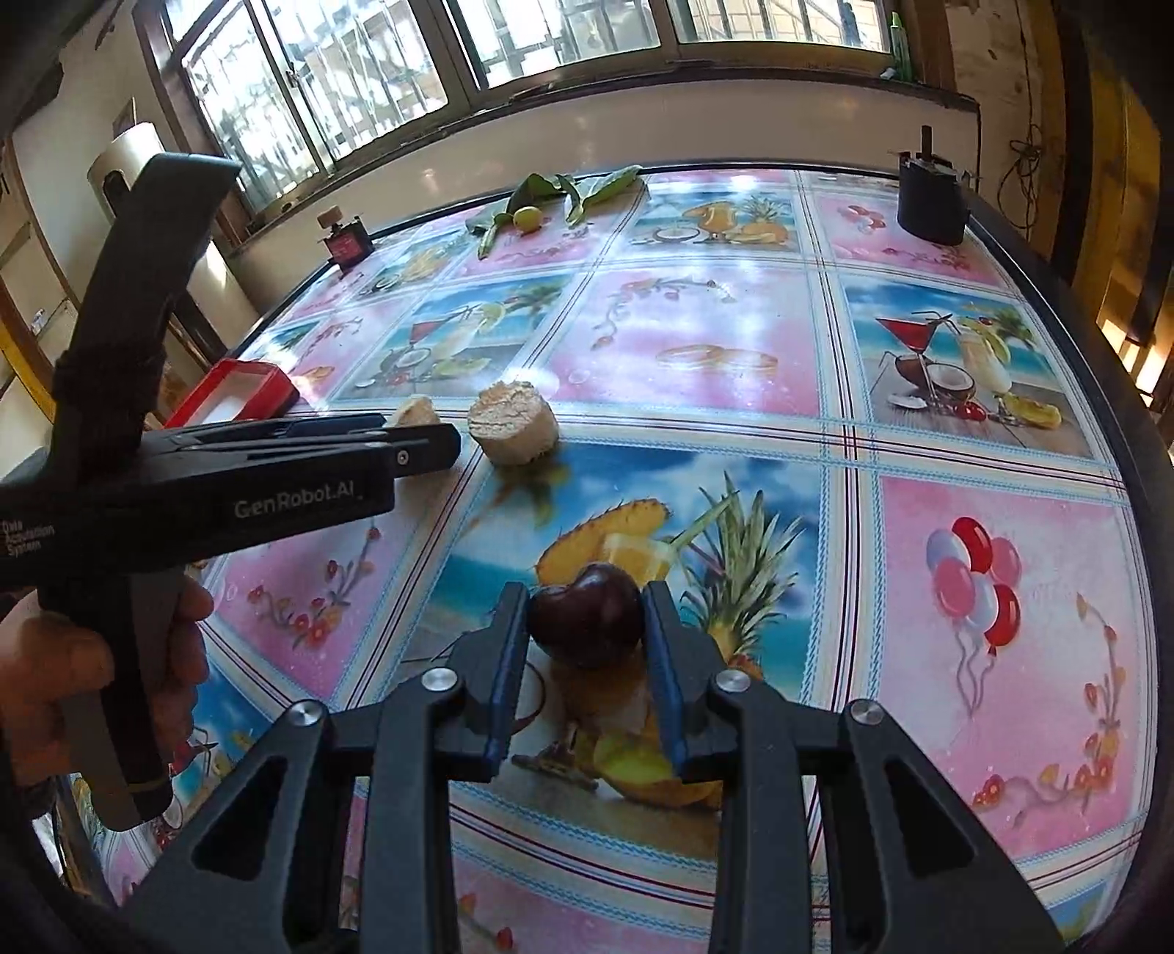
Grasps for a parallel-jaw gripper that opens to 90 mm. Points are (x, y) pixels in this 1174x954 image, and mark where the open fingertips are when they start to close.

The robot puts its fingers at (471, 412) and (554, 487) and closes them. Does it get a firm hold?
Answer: Yes

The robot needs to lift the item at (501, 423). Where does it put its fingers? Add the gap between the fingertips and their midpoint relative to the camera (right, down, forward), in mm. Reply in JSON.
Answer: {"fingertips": [[458, 468], [577, 406]], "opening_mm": 51, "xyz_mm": [-24, -18, 170]}

